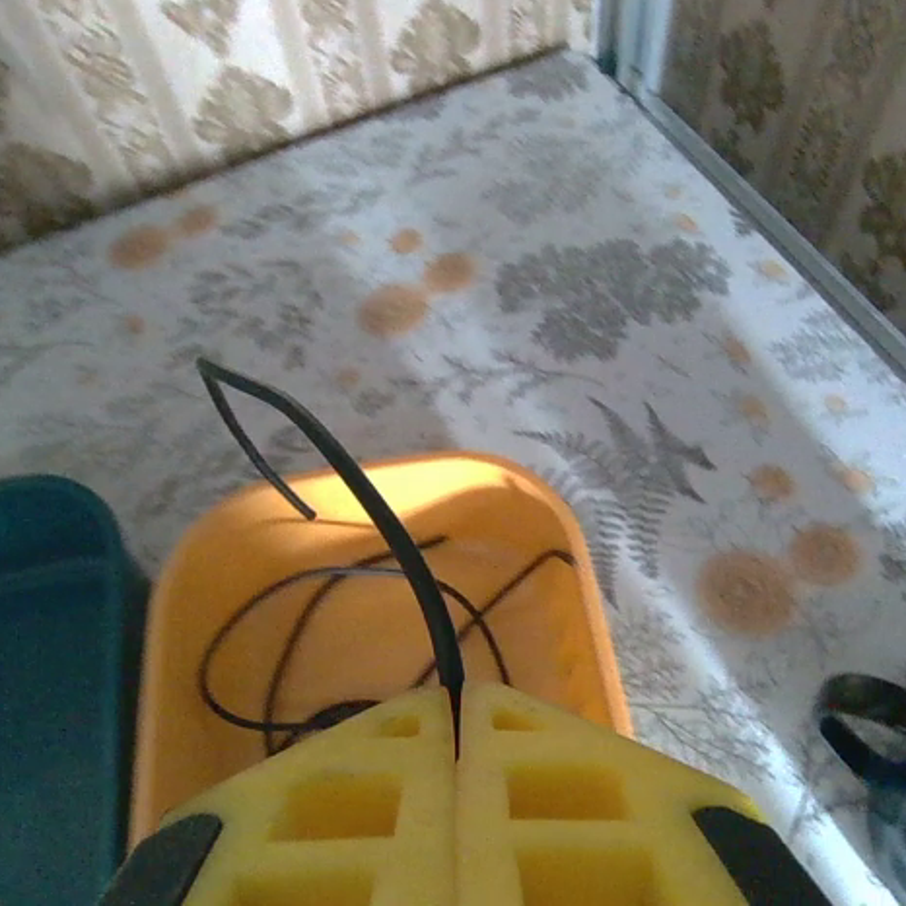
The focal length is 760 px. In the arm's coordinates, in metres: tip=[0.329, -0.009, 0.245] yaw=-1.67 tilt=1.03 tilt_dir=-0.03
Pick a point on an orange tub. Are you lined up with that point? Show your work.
Orange tub: at (177, 675)
Where the gripper would land if lowered vertically: (526, 871)
Error right in the picture ≈ -0.122 m
Error up in the picture ≈ 0.062 m
Picture right, in the arm's axes = (cos(yaw), sin(yaw)) = (cos(-1.67), sin(-1.67)) = (-0.099, -0.995)
Picture up, in the arm's axes = (-sin(yaw), cos(yaw)) = (0.995, -0.099)
Move = error right · picture right + error up · picture up = -0.122 · (-0.099, -0.995) + 0.062 · (0.995, -0.099) = (0.074, 0.115) m
Target = tip + move = (0.329, -0.009) + (0.074, 0.115) = (0.403, 0.106) m
Distance to move = √(0.074² + 0.115²) = 0.137 m
Lined up (within 0.02 m)? 0.137 ≥ 0.02, so no
